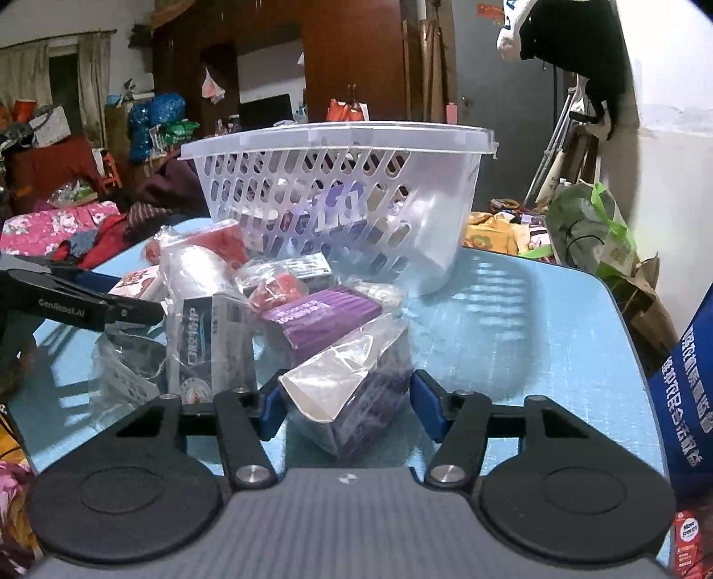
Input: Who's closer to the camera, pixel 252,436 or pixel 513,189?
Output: pixel 252,436
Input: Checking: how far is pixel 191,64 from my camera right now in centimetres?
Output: approximately 236.3 cm
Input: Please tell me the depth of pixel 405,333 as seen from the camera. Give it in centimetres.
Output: approximately 13.5 cm
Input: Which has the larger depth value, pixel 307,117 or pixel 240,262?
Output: pixel 307,117
